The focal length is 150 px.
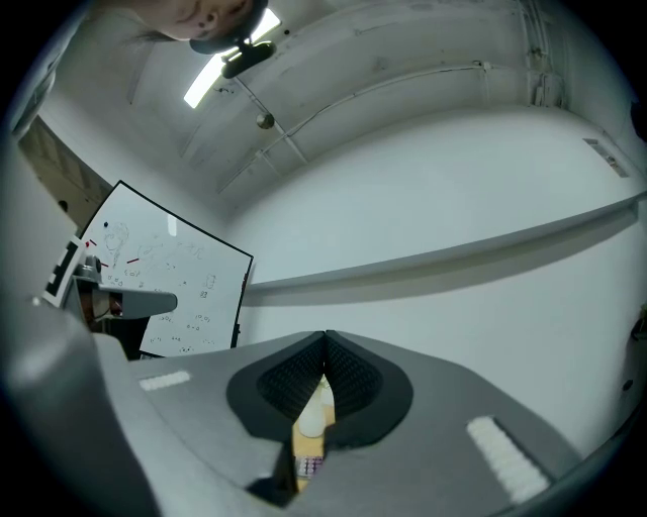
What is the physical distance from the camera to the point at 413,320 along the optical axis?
24.80 inches

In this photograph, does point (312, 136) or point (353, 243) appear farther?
point (312, 136)

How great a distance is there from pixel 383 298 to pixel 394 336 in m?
0.20

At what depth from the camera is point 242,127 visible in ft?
4.83

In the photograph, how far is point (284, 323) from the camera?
1.00 metres

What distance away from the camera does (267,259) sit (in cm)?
118.7

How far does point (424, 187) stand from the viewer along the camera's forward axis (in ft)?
2.44

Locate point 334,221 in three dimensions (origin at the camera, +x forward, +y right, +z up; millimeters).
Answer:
(983, 56, 223)

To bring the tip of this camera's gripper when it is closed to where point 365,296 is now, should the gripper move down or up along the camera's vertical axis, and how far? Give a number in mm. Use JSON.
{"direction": "down", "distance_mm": 173}

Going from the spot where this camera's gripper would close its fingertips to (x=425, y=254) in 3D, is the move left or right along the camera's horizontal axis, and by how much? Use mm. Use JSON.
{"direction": "right", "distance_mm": 453}

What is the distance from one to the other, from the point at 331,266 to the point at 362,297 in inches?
9.74

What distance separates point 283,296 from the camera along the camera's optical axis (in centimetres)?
112.2

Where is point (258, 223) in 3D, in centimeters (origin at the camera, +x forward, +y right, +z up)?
(160.5, -75.3, 35.8)

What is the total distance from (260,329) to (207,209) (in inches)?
84.20

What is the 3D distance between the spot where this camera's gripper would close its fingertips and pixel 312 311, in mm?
888

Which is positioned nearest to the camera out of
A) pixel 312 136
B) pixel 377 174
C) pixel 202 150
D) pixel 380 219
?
pixel 380 219

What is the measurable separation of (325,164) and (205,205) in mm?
2013

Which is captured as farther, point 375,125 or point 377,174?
point 375,125

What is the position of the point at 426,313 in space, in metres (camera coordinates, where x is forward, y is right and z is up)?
(0.613, 0.470, -0.272)

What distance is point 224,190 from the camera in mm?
2143

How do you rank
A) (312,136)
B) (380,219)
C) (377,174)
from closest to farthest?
(380,219), (377,174), (312,136)

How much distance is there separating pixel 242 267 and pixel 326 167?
1.23m

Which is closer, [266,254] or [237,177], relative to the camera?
[266,254]

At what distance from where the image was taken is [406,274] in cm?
74.1

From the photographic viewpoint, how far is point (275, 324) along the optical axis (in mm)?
1042

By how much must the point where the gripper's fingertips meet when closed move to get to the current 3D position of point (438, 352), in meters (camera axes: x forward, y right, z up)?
(0.402, 0.499, -0.374)
